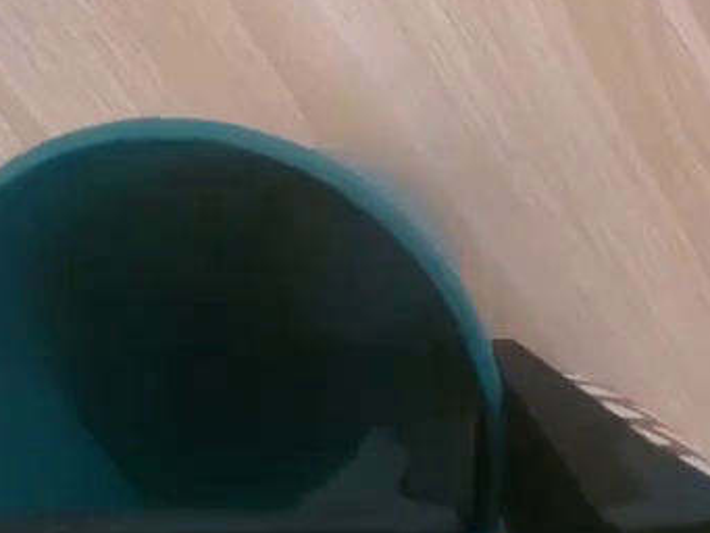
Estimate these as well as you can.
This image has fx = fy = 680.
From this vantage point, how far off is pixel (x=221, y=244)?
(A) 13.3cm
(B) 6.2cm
(A) 13.3cm
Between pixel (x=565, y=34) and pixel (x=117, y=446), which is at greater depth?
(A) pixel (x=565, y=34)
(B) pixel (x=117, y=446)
(A) pixel (x=565, y=34)
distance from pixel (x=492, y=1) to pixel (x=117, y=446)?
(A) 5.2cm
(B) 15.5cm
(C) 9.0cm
(B) 15.5cm
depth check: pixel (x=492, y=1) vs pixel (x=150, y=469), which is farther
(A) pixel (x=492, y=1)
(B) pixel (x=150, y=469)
(A) pixel (x=492, y=1)
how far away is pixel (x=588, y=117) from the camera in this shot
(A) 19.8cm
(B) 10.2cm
(A) 19.8cm
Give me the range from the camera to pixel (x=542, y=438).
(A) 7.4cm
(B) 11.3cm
(A) 7.4cm
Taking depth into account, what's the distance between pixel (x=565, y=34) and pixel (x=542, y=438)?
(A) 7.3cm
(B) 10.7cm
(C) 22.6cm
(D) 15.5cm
(D) 15.5cm
